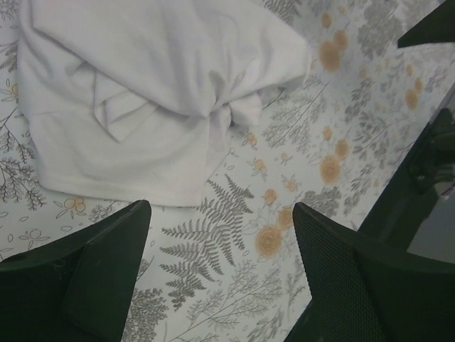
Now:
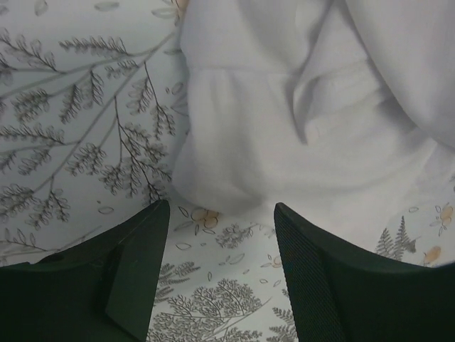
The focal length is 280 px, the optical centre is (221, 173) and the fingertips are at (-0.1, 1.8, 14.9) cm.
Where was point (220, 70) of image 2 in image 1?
[42, 115]
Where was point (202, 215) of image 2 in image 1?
[72, 203]
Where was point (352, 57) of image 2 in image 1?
[117, 90]
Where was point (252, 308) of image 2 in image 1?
[142, 268]
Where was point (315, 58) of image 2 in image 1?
[96, 95]
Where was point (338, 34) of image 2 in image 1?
[102, 82]
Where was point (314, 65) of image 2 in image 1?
[97, 98]
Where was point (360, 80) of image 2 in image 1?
[131, 99]
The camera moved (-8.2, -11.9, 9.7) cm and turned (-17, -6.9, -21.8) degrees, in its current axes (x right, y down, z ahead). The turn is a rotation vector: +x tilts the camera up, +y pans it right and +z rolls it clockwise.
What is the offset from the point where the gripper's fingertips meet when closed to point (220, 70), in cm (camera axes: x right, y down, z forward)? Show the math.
Match in image 1: (42, 115)
Lens distortion: small
With the camera's turn undone = (42, 115) rotated by (17, 6.9, 21.8) degrees = (116, -36)
Parallax in y = -36 - 70 = -106 px
Pixels from centre = -36 - 173 = -209 px
Depth = (focal length × move down - pixels from centre × move ahead) / parallax = (280 × (-11.9) - (-209) × 9.7) / (-106) = (-3332 - (-2027.3)) / (-106) = -1304.7 / (-106) = 12.3 cm
Right of the camera = (x - centre x) × depth / focal length = (220 - 221) × 12.3 / 280 = 0.0 cm
Down from the camera = (y - centre y) × depth / focal length = (70 - 173) × 12.3 / 280 = -4.5 cm
Offset = (right, down, depth) - fingertips = (0.0, -4.5, 12.3) - (-0.1, 1.8, 14.9) = (0.1, -6.3, -2.6) cm
Between the fingers? no
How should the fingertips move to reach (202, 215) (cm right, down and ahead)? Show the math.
Match in image 1: (72, 203)
Lens distortion: small
With the camera's turn undone = (72, 203) rotated by (17, 6.9, 21.8) degrees = (122, 71)
Parallax in y = 71 - 215 = -144 px
Pixels from centre = 71 - 173 = -102 px
Depth = (focal length × move down - pixels from centre × move ahead) / parallax = (280 × (-11.9) - (-102) × 9.7) / (-144) = (-3332 - (-989.4)) / (-144) = -2342.6 / (-144) = 16.3 cm
Right of the camera = (x - centre x) × depth / focal length = (202 - 221) × 16.3 / 280 = -1.1 cm
Down from the camera = (y - centre y) × depth / focal length = (215 - 173) × 16.3 / 280 = 2.4 cm
Offset = (right, down, depth) - fingertips = (-1.1, 2.4, 16.3) - (-0.1, 1.8, 14.9) = (-1.0, 0.6, 1.4) cm
Between the fingers? maybe
